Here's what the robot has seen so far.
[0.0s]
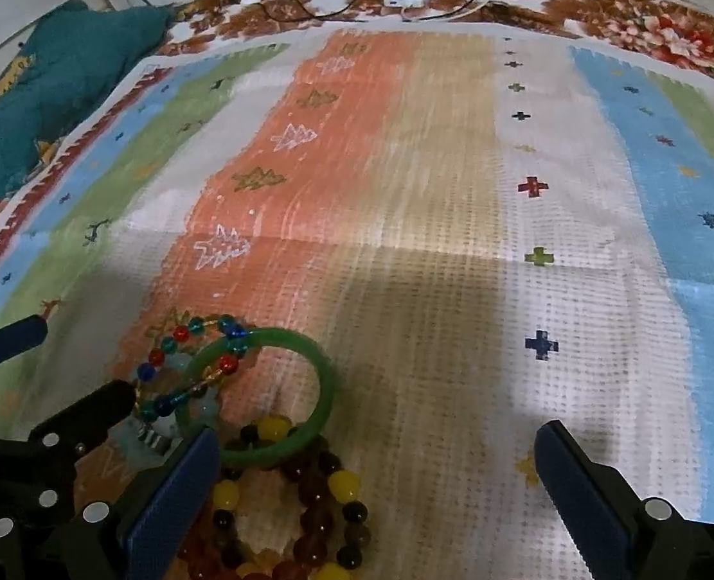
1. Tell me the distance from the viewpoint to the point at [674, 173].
23.2 cm
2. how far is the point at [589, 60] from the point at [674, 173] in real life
24.4 cm
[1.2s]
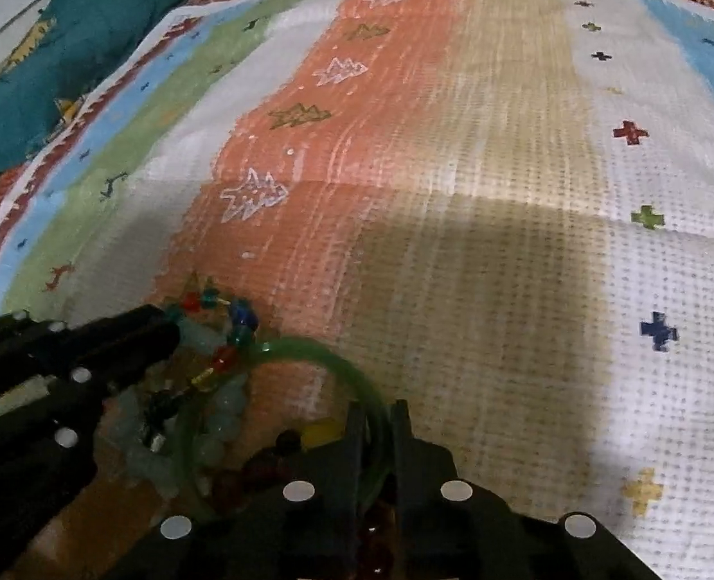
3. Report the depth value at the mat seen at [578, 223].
14.3 cm
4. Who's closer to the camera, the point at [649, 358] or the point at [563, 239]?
the point at [649, 358]
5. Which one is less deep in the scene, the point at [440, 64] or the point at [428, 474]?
the point at [428, 474]
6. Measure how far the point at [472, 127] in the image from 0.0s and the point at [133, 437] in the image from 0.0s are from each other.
31.3 cm
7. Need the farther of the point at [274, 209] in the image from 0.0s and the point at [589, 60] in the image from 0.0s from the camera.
the point at [589, 60] in the image from 0.0s
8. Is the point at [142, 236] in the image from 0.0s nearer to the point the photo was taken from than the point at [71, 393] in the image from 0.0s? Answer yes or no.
no
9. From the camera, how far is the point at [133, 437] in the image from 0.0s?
16.7 cm
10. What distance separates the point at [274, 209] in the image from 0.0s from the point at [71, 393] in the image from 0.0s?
17.9 cm
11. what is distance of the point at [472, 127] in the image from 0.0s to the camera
28.9 cm
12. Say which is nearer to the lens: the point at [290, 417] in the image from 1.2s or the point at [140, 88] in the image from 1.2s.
the point at [290, 417] in the image from 1.2s
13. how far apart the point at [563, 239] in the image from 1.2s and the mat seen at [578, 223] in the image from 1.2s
1.2 cm
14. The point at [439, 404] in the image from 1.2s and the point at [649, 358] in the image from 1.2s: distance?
7.8 cm
